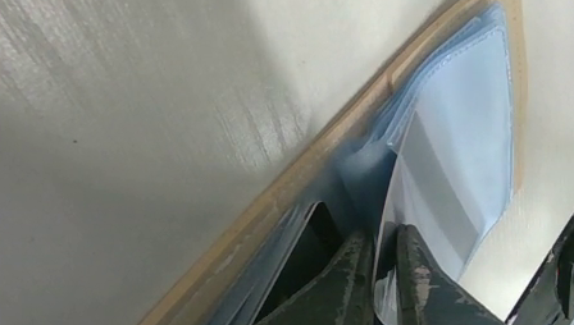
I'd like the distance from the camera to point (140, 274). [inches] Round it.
4 inches
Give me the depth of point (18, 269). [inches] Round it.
4 inches
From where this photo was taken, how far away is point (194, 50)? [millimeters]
102 millimeters
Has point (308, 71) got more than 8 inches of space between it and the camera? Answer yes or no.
no
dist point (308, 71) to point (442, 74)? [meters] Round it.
0.05 meters
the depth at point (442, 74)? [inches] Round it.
6 inches
